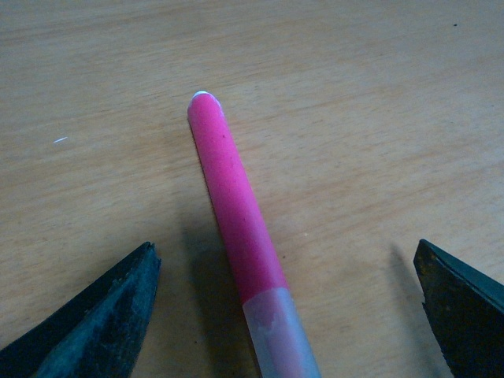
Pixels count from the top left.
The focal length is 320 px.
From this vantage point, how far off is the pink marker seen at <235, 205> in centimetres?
11.1

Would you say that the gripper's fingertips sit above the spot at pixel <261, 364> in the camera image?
Yes

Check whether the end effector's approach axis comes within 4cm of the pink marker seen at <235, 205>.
Yes

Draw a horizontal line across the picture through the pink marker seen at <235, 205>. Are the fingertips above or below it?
Below

